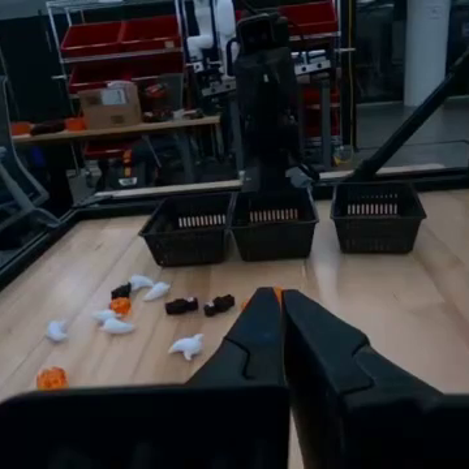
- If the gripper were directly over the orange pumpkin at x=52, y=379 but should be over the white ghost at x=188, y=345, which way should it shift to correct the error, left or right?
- Right
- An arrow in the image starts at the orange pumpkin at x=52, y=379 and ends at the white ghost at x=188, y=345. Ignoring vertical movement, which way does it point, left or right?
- Right
